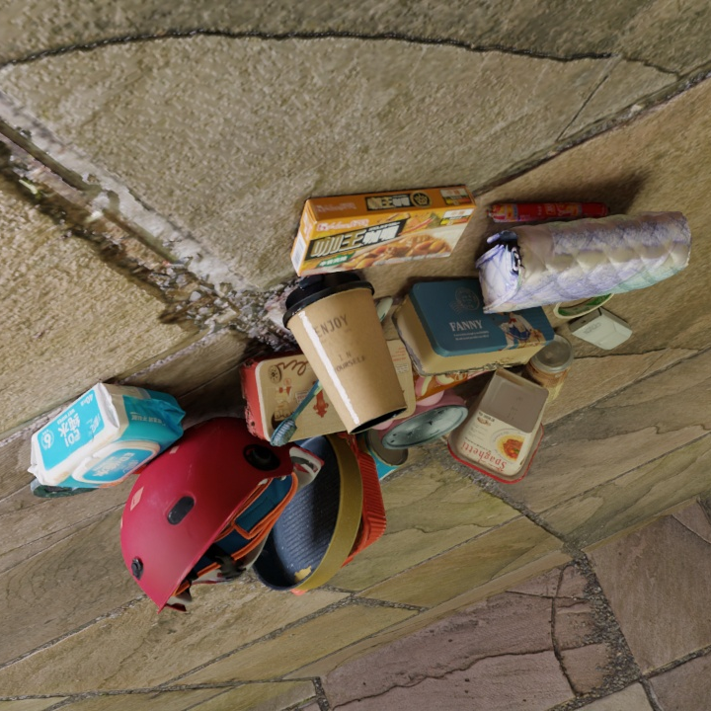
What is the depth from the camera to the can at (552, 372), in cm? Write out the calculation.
Edges: (532, 380), (569, 342)
Real span parallel to the image plane ≈ 7.1 cm
Span in the image = √((569 − 532)² + (380 − 342)²) = 53 px
Focal length ≈ 910 px
Depth = focal length × real span ÷ span in the image = 910 × 7.1 ÷ 53 = 121.9 cm
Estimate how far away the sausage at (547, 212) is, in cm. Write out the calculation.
Edges: (487, 213), (609, 211)
Real span parallel to the image plane ≈ 11.9 cm
Span in the image = √((609 − 487)² + (213 − 211)²) = 122 px
Depth = focal length × real span ÷ span in the image = 910 × 11.9 ÷ 122 = 88.8 cm
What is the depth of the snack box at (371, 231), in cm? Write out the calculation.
Edges: (294, 238), (473, 213)
Real span parallel to the image plane ≈ 15.7 cm
Span in the image = √((473 − 294)² + (238 − 213)²) = 181 px
Depth = focal length × real span ÷ span in the image = 910 × 15.7 ÷ 181 = 78.9 cm
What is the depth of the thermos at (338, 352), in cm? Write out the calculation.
Edges: (318, 274), (365, 430)
Real span parallel to the image plane ≈ 15.3 cm
Span in the image = √((365 − 318)² + (430 − 274)²) = 163 px
Depth = focal length × real span ÷ span in the image = 910 × 15.3 ÷ 163 = 85.4 cm
